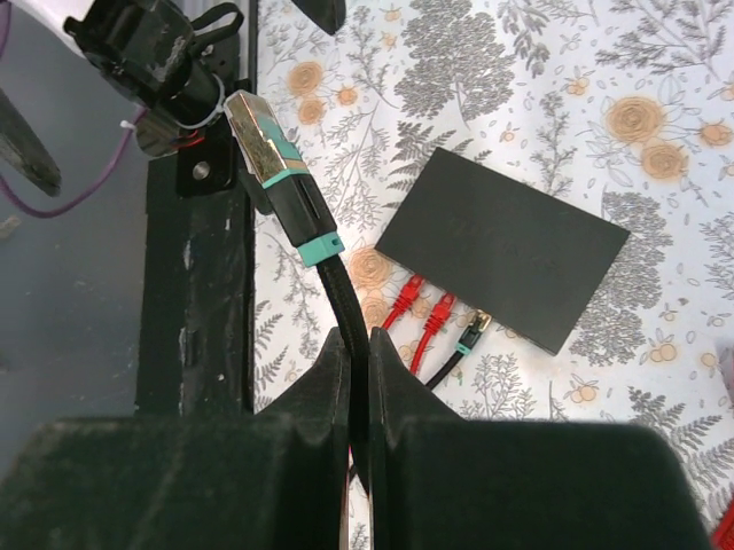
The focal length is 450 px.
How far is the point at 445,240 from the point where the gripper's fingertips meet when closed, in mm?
214

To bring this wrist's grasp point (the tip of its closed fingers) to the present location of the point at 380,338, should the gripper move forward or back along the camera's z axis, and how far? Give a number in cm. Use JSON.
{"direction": "back", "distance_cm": 2.1}

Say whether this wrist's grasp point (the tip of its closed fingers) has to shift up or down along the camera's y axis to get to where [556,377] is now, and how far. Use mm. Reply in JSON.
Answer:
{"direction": "down", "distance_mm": 52}

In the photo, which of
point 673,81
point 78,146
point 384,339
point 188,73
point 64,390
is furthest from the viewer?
point 78,146

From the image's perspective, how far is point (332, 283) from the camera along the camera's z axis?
0.11 m

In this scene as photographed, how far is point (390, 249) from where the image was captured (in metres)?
0.36

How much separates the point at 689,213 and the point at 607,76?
130 mm

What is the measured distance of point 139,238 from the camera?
19.05 inches

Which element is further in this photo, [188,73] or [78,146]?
[78,146]

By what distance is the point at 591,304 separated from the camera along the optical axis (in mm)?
329

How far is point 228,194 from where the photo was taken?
1.504 feet

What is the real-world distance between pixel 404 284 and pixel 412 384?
28.2 cm

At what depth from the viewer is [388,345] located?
123 mm

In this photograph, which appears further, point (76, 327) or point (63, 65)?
point (63, 65)

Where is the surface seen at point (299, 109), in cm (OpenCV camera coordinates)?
(-6.8, -17.1, 45.1)

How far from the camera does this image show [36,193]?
0.56m

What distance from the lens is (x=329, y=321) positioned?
0.39 meters

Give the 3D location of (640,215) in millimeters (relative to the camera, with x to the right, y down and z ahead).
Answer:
(202, -47, 331)

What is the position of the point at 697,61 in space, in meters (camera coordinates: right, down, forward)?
(0.253, -0.168, 0.341)

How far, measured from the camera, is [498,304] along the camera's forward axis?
1.067 feet

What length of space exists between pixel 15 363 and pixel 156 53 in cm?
38.3

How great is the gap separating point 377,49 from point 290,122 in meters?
0.11

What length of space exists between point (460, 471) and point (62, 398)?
55.8 cm

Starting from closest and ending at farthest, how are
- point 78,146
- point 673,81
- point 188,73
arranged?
1. point 673,81
2. point 188,73
3. point 78,146

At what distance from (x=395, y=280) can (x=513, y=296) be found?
0.328ft

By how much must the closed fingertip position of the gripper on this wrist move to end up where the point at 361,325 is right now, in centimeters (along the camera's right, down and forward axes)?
(0.0, -0.7, -3.3)

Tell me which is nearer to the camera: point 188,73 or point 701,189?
point 701,189
